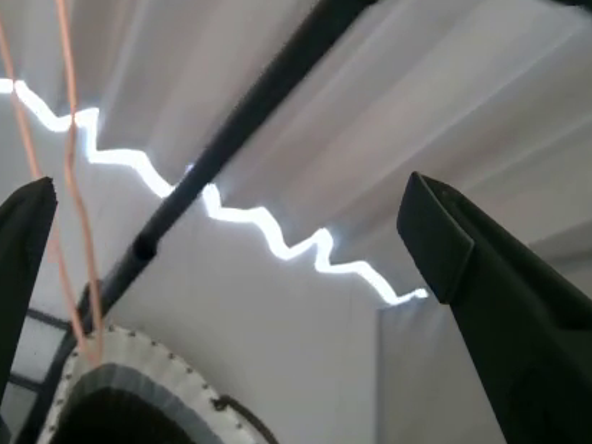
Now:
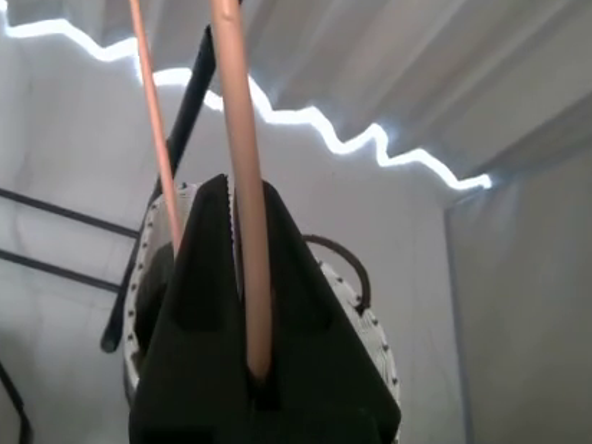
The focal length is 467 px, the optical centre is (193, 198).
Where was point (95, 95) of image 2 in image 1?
[42, 166]
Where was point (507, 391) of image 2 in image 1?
out of view
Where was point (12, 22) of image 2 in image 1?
out of view
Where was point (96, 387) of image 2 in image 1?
out of view
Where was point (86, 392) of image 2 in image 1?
out of view
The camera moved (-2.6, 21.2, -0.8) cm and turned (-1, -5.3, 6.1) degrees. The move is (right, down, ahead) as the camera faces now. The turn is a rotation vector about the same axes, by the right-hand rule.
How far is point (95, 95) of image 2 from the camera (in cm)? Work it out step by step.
Match in image 1: (42, 166)
Lens distortion: small
With the camera's turn undone = (42, 166) rotated by (1, 5.3, -6.1) degrees = (85, 172)
Parallax in y = 172 - 95 = 77 px
Pixels from centre = 172 - 198 = -26 px
Depth = (focal length · move down - pixels from centre · move ahead) / parallax = (467 · 21.2 - (-26) · (-0.8)) / 77 = (9900.4 - 20.8) / 77 = 9879.6 / 77 = 128.3 cm
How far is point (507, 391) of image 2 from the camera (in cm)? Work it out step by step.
Match in image 1: out of view, so can't triangulate
Depth by eye ≈ 110.4 cm
